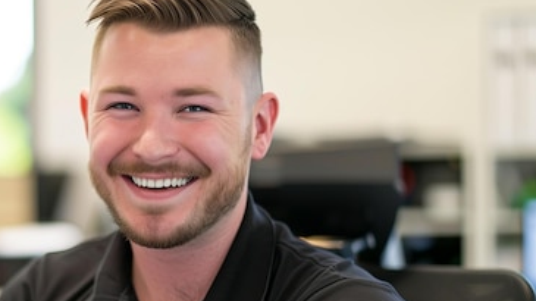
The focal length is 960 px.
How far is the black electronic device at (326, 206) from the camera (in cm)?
131.9
